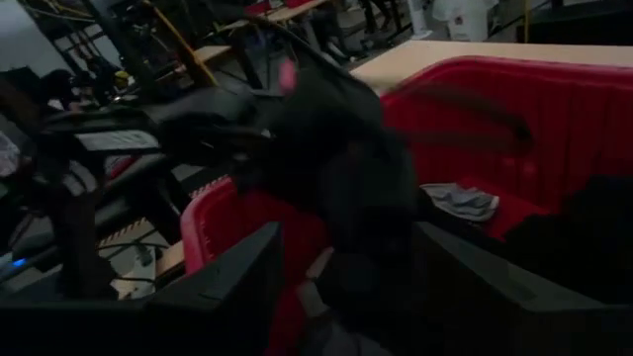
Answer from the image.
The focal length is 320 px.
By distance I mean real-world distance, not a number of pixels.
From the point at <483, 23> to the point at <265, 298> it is 336 cm.
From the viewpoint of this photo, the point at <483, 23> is 277 cm away.
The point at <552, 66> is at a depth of 33 cm.
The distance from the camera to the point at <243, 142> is 26 cm.
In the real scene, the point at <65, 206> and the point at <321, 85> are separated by 34 cm, point to point.
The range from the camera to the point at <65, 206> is 37 cm.
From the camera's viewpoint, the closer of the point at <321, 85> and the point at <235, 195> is the point at <321, 85>.
